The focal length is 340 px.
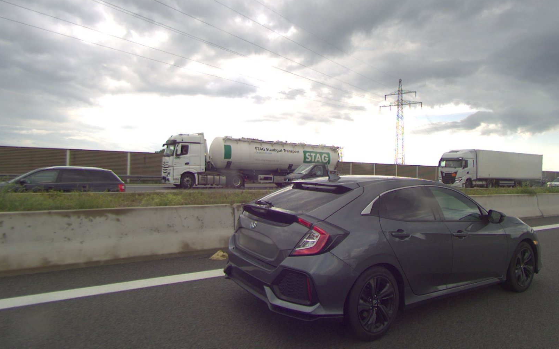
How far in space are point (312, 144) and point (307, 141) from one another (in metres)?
0.62

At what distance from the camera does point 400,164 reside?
55627 millimetres

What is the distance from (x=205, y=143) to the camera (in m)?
24.8

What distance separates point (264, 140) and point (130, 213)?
85.2ft

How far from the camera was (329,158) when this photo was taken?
3109cm

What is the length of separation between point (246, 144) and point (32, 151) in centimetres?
1799

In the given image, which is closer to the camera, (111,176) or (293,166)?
(111,176)

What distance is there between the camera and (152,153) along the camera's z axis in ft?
109

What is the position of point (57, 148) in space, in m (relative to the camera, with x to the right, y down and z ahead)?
(-19.10, -2.11, 28.71)

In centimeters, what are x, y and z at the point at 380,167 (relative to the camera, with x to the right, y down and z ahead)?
(1546, -110, 5311)

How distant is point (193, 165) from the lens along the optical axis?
24.4 metres

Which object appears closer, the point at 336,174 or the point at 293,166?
the point at 336,174

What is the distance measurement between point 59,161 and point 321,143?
2279 centimetres

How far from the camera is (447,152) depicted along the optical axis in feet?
118

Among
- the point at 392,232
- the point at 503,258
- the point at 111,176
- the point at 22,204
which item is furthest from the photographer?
the point at 111,176

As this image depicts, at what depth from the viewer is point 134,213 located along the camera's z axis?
2.16 metres

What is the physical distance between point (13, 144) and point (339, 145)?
2751 centimetres

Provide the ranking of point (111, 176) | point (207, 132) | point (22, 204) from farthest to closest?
point (207, 132)
point (111, 176)
point (22, 204)

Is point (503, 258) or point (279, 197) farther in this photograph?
point (503, 258)

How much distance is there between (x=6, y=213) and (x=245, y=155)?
22.2m

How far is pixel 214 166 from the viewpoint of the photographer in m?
26.1

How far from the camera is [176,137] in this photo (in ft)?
84.2

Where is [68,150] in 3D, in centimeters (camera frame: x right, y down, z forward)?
(-1841, -199, 2924)
